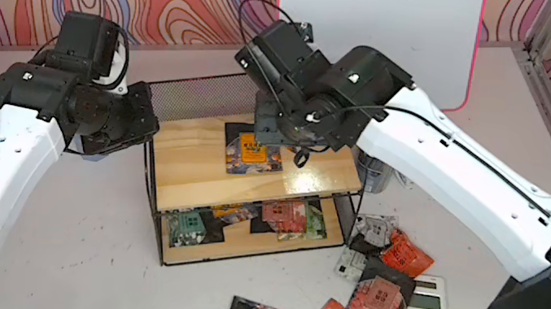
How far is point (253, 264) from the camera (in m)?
0.934
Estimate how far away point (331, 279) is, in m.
0.915
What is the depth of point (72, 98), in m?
0.557
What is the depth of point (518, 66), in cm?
120.1
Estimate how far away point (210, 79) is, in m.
0.851
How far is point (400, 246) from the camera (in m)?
0.914
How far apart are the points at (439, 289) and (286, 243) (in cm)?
23.6
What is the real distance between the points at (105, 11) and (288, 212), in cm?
54.9
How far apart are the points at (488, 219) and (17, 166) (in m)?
0.391
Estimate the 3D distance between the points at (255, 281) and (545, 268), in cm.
52.0
